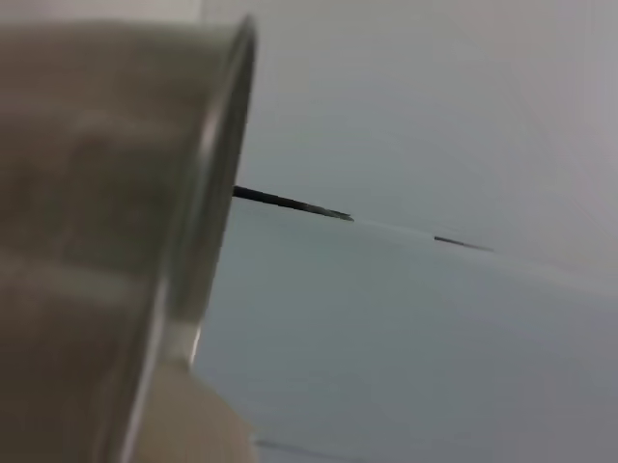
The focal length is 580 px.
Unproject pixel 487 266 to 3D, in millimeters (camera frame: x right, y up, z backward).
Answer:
(250, -49, -855)

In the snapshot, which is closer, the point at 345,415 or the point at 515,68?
the point at 345,415

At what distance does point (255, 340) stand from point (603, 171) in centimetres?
50.2

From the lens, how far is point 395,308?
0.745 meters

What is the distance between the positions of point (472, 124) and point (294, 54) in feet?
0.797

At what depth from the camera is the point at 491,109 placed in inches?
28.98

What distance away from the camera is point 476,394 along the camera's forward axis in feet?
2.150

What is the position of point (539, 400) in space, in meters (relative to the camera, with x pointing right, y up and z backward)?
(0.253, -0.190, -0.668)

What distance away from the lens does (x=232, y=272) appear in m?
0.728

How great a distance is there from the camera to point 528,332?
765 millimetres

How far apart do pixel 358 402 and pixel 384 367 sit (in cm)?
6.5

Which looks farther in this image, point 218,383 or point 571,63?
point 571,63

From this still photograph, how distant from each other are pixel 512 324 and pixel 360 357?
0.772ft

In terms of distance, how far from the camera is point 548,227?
32.49 inches

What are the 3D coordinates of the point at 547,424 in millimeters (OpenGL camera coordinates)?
(252, -208, -640)

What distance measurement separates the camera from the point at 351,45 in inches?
27.82

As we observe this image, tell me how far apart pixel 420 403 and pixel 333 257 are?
246 millimetres

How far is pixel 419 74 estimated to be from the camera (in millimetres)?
719

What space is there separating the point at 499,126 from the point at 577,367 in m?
0.315

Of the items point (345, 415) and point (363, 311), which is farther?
point (363, 311)

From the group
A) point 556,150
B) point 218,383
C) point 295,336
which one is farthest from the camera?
point 556,150

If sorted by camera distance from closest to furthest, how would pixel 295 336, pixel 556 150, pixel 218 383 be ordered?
pixel 218 383, pixel 295 336, pixel 556 150

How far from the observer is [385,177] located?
0.804 meters
